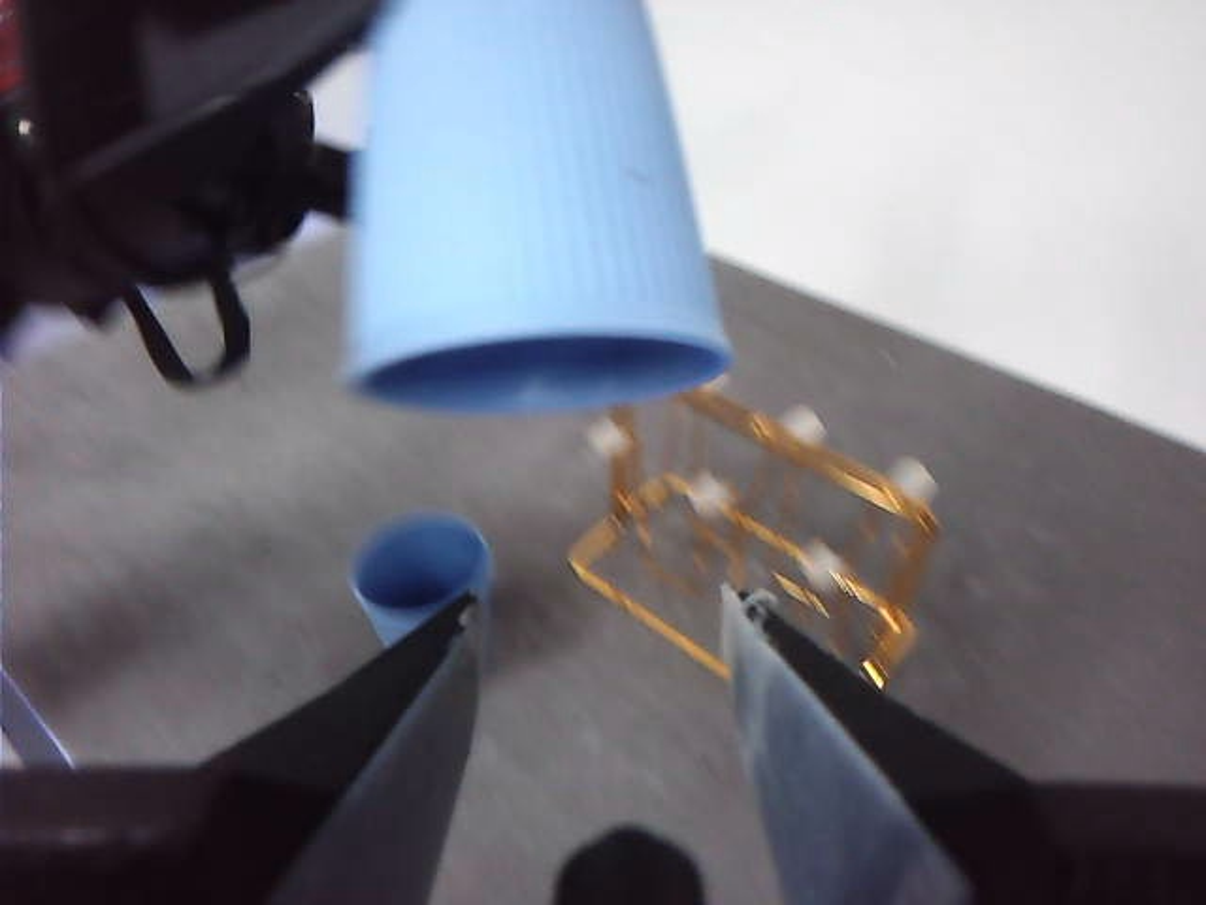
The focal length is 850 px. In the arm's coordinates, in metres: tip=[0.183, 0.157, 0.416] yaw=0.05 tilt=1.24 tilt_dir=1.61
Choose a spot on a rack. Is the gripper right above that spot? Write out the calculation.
Rack: at (709, 493)
Where the gripper would land: below the image
Gap right in the image ≈ 0.068 m
Gap up in the image ≈ 0.294 m
Image right, in the arm's axes = (cos(yaw), sin(yaw)) = (cos(0.05), sin(0.05)) = (0.999, 0.050)
Image up, in the arm's axes = (-sin(yaw), cos(yaw)) = (-0.050, 0.999)
Move = gap right × image right + gap up × image up = 0.068 × (0.999, 0.050) + 0.294 × (-0.050, 0.999) = (0.053, 0.297) m
Target = tip + move = (0.183, 0.157) + (0.053, 0.297) = (0.236, 0.454) m
Length of the move = √(0.053² + 0.297²) = 0.302 m
Lined up (within 0.02 m)? 0.302 ≥ 0.02, so no
